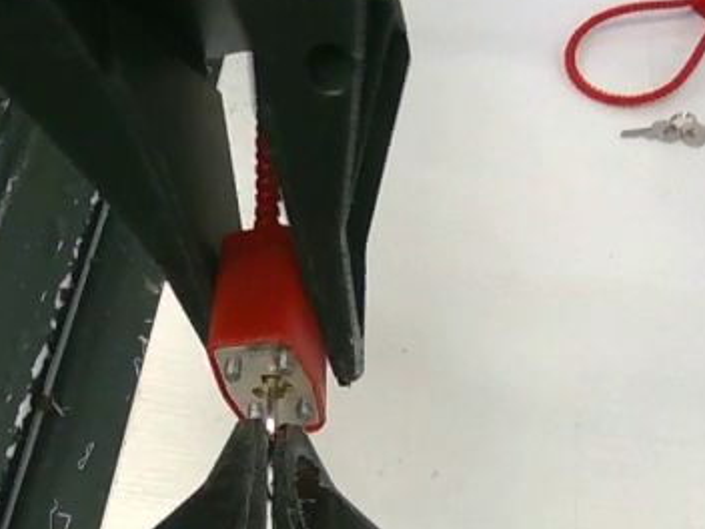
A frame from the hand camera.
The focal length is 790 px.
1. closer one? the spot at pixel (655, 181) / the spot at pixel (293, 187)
The spot at pixel (293, 187).
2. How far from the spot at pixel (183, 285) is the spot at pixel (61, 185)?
25.8 cm.
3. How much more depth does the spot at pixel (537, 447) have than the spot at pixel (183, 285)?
18.4 cm.
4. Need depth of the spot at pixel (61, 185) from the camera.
38.5 cm.
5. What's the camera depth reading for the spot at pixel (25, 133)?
39.9 cm.
